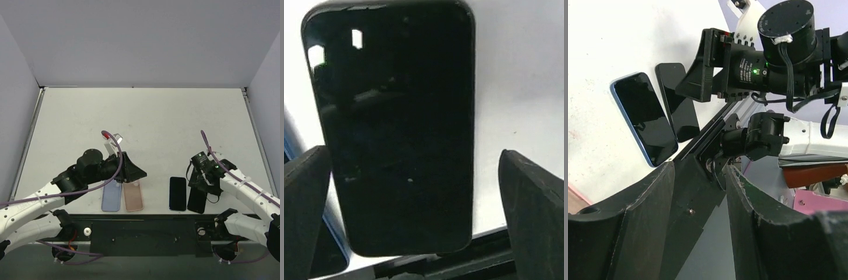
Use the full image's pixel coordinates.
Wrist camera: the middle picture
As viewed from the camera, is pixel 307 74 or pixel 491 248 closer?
pixel 307 74

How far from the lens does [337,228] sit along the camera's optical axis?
208 millimetres

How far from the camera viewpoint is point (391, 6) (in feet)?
0.461

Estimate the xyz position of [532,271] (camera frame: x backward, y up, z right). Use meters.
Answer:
(-0.110, -0.038, 0.032)

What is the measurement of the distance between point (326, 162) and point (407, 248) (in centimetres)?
9.5

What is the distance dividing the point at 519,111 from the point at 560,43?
37mm

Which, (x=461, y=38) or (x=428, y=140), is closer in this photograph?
(x=461, y=38)

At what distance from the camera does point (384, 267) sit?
0.234m

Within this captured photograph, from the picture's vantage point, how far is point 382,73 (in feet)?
0.514

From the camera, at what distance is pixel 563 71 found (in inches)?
6.53

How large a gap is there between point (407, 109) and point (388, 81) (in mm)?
16

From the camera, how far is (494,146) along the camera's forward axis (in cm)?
18.6

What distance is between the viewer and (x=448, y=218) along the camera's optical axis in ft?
0.675

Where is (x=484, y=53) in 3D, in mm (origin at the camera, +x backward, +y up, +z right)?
(-160, 38, 27)

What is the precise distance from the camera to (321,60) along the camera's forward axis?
0.152 metres

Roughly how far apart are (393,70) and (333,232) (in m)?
0.102

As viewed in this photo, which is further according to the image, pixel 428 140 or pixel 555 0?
pixel 428 140

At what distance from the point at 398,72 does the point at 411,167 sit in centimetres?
5.2

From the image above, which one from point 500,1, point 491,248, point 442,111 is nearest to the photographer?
point 500,1

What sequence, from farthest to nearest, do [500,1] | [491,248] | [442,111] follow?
[491,248] → [442,111] → [500,1]

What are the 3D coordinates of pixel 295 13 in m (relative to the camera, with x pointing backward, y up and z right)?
(-0.147, 0.052, -0.053)

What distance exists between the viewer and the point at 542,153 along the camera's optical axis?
0.625 feet

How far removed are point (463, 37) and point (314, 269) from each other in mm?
157
